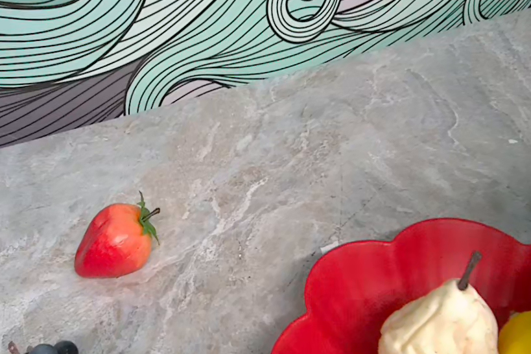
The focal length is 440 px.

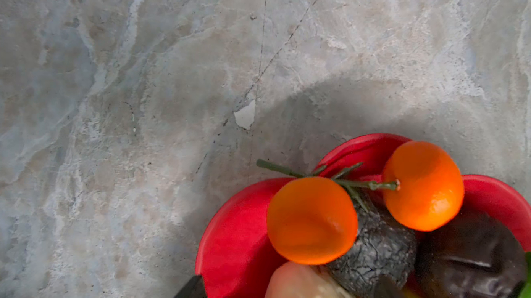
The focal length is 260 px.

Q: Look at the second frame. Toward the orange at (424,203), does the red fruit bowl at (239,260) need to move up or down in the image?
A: Up
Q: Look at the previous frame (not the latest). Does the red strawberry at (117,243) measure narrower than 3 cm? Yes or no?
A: No
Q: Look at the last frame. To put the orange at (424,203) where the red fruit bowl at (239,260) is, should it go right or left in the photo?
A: Left
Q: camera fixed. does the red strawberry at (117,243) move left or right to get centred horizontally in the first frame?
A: Right
